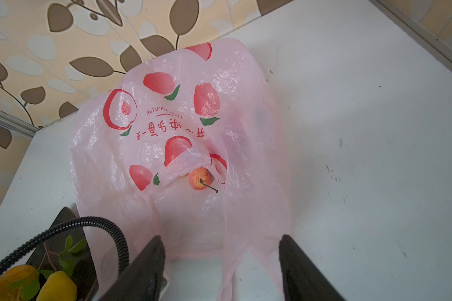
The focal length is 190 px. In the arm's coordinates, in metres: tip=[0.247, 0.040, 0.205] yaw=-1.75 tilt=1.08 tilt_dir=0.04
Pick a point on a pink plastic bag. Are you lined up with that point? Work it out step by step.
Pink plastic bag: pixel (179, 121)
Spot straight below the gripper: (275, 258)
Offset right in the image ≈ -0.105 m
Offset up in the image ≈ 0.172 m
Image right, in the arm's axes = (cos(yaw), sin(yaw)) = (cos(-1.75), sin(-1.75)) = (-0.178, -0.984)
Image up, in the arm's axes = (-sin(yaw), cos(yaw)) = (0.984, -0.178)
Move = offset right * image right + offset up * image up = -0.105 * (-0.178, -0.984) + 0.172 * (0.984, -0.178) = (0.188, 0.073) m
New position = tip + move = (0.247, 0.040) + (0.188, 0.073) = (0.435, 0.113) m
Length of the move = sqrt(0.188^2 + 0.073^2) = 0.202 m
Lined up (within 0.02 m)? 0.202 >= 0.02, so no
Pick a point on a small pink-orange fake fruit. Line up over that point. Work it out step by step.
Small pink-orange fake fruit: pixel (198, 179)
Spot straight below the gripper: (275, 258)
Offset right in the image ≈ -0.101 m
Offset up in the image ≈ 0.106 m
Image right, in the arm's axes = (cos(yaw), sin(yaw)) = (cos(-1.75), sin(-1.75)) = (-0.178, -0.984)
Image up, in the arm's axes = (-sin(yaw), cos(yaw)) = (0.984, -0.178)
Move = offset right * image right + offset up * image up = -0.101 * (-0.178, -0.984) + 0.106 * (0.984, -0.178) = (0.122, 0.081) m
New position = tip + move = (0.247, 0.040) + (0.122, 0.081) = (0.369, 0.121) m
Length of the move = sqrt(0.122^2 + 0.081^2) = 0.146 m
Lined up before moving (within 0.02 m)? 0.146 >= 0.02, so no
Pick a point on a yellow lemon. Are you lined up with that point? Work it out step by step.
Yellow lemon: pixel (57, 292)
Spot straight below the gripper: (275, 258)
Offset right in the image ≈ -0.336 m
Offset up in the image ≈ -0.037 m
Image right, in the arm's axes = (cos(yaw), sin(yaw)) = (cos(-1.75), sin(-1.75)) = (-0.178, -0.984)
Image up, in the arm's axes = (-sin(yaw), cos(yaw)) = (0.984, -0.178)
Move = offset right * image right + offset up * image up = -0.336 * (-0.178, -0.984) + (-0.037) * (0.984, -0.178) = (0.023, 0.337) m
New position = tip + move = (0.247, 0.040) + (0.023, 0.337) = (0.270, 0.377) m
Length of the move = sqrt(0.023^2 + 0.337^2) = 0.338 m
Lined up (within 0.02 m)? 0.338 >= 0.02, so no
